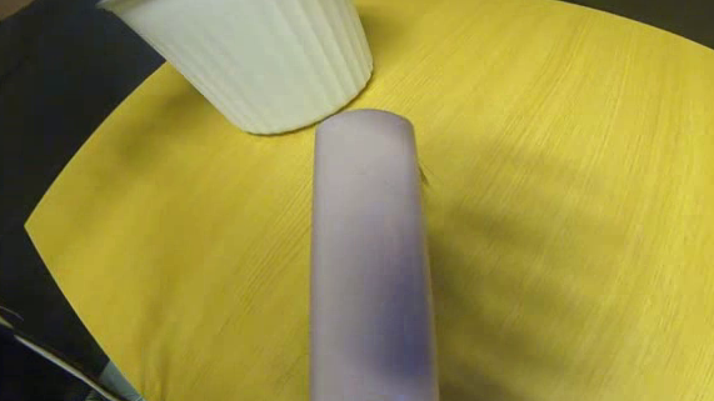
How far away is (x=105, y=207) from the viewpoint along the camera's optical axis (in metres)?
0.422

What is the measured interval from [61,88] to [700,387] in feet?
4.651

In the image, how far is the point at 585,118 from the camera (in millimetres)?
298

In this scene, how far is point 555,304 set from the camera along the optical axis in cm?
22.0

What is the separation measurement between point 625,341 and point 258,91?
13.69 inches

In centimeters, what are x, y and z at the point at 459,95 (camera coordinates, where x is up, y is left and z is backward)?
(11.2, -9.0, -34.7)

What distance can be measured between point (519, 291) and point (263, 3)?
0.288 meters

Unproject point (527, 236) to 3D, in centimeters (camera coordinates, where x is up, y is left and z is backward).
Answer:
(-2.3, -11.5, -25.3)

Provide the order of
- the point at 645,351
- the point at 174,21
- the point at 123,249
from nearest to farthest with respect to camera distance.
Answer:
the point at 645,351
the point at 174,21
the point at 123,249

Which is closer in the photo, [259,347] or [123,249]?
[259,347]

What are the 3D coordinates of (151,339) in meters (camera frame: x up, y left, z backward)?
(-0.126, 0.182, -0.296)

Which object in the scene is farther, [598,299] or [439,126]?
[439,126]

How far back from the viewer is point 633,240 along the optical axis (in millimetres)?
227

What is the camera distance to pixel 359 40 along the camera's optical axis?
13.53 inches

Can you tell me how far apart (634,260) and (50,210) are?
2.322ft

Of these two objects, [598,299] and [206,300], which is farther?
[206,300]

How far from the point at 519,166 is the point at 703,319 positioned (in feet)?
0.603

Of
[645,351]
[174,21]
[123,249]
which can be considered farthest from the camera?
[123,249]

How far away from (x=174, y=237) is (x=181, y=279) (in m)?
0.052

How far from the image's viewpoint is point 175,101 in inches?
19.55

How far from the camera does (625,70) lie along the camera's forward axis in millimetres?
322

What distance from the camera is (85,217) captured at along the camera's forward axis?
1.408 ft

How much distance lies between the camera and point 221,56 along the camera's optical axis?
290 millimetres
